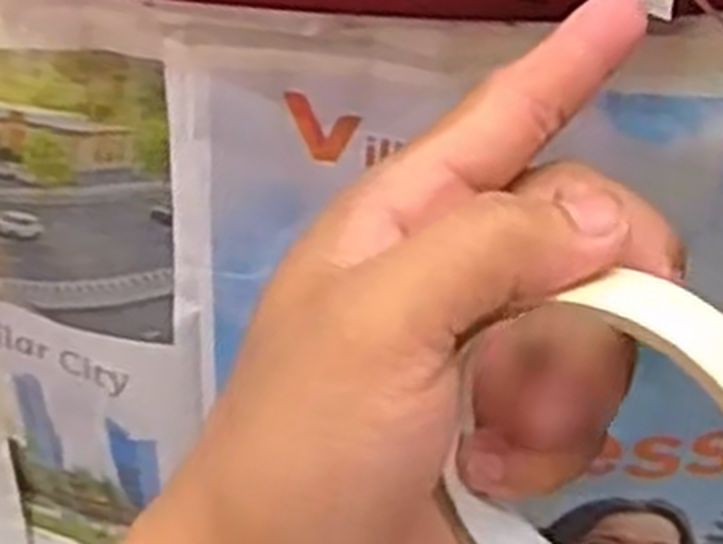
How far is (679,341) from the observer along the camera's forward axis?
9.90 inches

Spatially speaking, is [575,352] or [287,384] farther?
[575,352]

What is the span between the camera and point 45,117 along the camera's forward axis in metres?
0.389

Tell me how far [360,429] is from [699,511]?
9.58 inches

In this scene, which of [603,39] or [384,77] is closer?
[603,39]

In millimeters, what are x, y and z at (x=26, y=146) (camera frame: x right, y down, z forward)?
(-105, -39, 395)

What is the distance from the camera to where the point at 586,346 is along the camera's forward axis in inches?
11.44

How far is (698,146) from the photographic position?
1.149 ft

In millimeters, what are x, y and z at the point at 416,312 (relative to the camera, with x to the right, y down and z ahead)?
(11, 8, 244)

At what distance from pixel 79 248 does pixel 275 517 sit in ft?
0.625

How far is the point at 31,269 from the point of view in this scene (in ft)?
1.392

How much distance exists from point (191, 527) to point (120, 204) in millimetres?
165

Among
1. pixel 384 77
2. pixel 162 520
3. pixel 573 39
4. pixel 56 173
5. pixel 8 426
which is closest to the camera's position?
pixel 162 520

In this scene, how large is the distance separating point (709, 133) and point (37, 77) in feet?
0.658

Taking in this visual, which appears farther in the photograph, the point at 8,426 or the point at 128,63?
the point at 8,426

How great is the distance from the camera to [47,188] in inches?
15.95

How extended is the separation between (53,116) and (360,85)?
9.9 centimetres

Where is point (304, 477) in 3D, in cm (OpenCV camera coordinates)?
(-1.1, 4.0, 24.6)

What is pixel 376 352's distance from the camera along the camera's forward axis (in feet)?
0.798

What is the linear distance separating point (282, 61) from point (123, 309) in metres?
0.116

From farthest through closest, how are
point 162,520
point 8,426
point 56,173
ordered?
point 8,426
point 56,173
point 162,520

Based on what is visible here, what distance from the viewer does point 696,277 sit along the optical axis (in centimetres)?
34.6

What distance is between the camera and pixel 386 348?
0.798 ft
